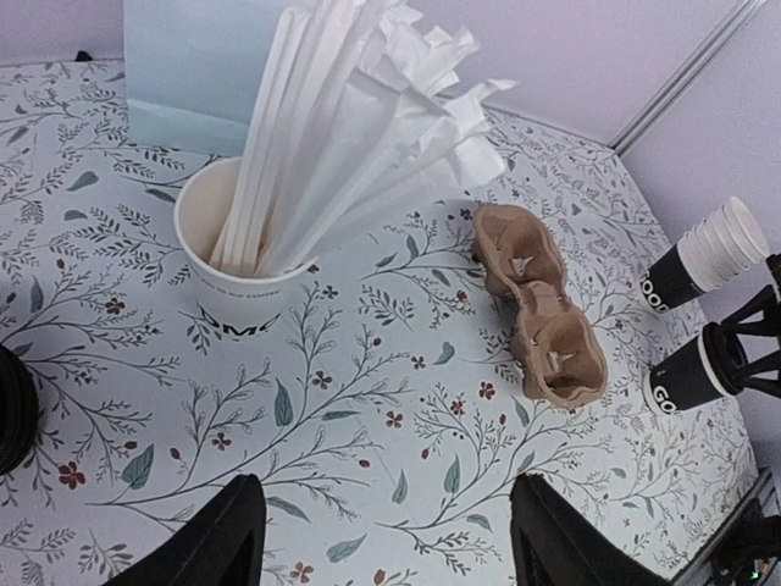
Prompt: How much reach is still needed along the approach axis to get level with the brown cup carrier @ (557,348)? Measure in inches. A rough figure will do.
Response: roughly 11 in

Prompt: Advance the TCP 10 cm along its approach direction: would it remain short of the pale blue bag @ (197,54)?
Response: yes

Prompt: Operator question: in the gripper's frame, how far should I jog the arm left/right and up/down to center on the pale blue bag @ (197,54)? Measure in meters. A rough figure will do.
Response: left 0.15 m / up 0.14 m

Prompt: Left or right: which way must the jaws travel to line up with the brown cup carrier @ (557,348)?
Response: right

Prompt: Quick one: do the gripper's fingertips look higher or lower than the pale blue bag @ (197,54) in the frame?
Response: lower

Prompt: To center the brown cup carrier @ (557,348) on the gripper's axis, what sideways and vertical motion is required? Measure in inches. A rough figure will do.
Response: right 7 in / down 5 in

